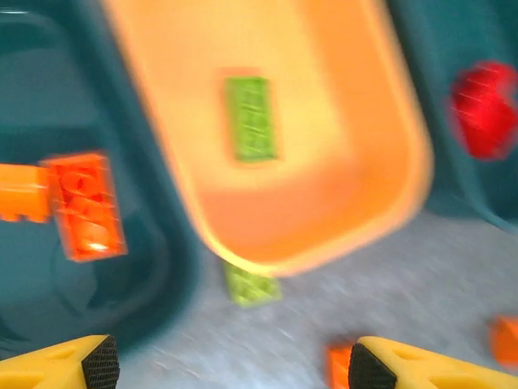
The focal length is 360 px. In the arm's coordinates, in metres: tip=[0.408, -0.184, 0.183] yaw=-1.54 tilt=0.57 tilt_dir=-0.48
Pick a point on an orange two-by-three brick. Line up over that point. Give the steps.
Orange two-by-three brick: pixel (80, 178)
Where the gripper would land: (176, 289)
Offset right in the picture ≈ -0.054 m
Offset up in the picture ≈ 0.066 m
Picture right, in the arm's axes = (cos(yaw), sin(yaw)) = (cos(-1.54), sin(-1.54)) = (0.031, -1.000)
Picture up, in the arm's axes = (-sin(yaw), cos(yaw)) = (1.000, 0.031)
Move = offset right × picture right + offset up × picture up = -0.054 × (0.031, -1.000) + 0.066 × (1.000, 0.031) = (0.064, 0.056) m
Goal = tip + move = (0.408, -0.184) + (0.064, 0.056) = (0.472, -0.128) m
Length of the move = √(0.064² + 0.056²) = 0.085 m
Lined up to begin with (within 0.02 m)? 0.085 ≥ 0.02, so no
